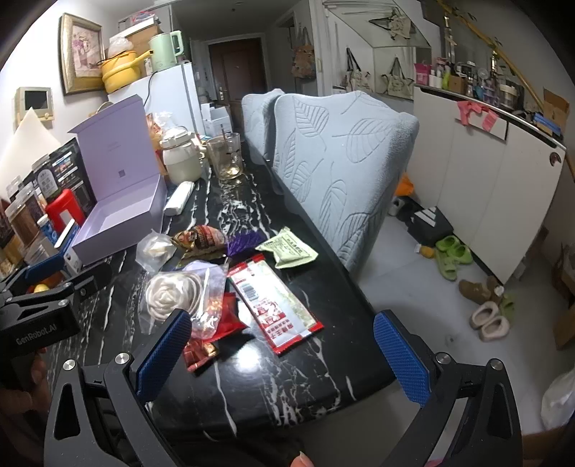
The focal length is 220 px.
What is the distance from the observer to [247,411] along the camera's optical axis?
16.4 cm

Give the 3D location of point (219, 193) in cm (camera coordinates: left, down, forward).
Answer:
(14.8, -11.9, 48.9)

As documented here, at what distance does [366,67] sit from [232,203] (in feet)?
7.13

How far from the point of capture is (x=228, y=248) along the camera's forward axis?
0.996 ft

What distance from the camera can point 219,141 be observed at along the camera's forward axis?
0.47 m

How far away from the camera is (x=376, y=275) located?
1158 mm

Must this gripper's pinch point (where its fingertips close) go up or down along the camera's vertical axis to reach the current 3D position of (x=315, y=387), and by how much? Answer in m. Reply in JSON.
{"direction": "down", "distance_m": 0.099}

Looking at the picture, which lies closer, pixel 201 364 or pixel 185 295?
pixel 201 364

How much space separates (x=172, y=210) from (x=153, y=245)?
5.64 inches

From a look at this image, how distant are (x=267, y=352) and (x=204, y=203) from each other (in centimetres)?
35.7

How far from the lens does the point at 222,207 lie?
43.9cm

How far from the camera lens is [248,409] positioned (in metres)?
0.17

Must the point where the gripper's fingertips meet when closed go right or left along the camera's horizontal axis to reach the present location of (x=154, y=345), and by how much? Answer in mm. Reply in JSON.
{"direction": "left", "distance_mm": 53}

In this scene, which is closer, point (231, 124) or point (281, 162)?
point (281, 162)

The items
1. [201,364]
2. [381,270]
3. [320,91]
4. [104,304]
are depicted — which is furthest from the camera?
[320,91]

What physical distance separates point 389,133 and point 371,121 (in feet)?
0.33

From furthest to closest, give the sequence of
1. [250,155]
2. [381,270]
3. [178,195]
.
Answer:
[381,270], [250,155], [178,195]

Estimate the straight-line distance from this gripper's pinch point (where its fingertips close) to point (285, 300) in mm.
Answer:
121

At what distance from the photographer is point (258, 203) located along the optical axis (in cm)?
43.5

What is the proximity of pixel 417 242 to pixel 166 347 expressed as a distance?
5.132 feet

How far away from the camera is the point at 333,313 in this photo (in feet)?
0.78

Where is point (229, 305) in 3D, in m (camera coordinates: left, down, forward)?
(0.060, 0.067, 0.234)

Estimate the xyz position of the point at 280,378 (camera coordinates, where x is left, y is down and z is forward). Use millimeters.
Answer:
(2, 130, 188)

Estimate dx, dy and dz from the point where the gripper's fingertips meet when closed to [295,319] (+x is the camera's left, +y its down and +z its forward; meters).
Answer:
(-0.013, 0.044, 0.101)

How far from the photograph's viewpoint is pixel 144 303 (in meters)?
0.27

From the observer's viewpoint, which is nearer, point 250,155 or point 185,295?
point 185,295

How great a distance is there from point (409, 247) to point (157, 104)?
1.74m
